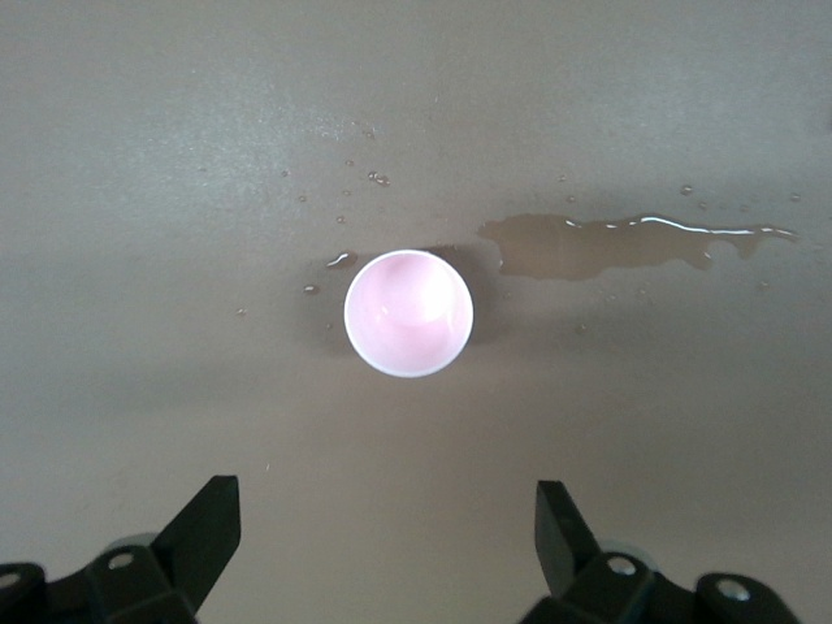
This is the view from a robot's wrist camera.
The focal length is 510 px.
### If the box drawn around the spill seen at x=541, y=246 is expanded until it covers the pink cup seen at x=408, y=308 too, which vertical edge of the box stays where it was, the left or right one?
right

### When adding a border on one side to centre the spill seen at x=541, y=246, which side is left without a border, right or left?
left

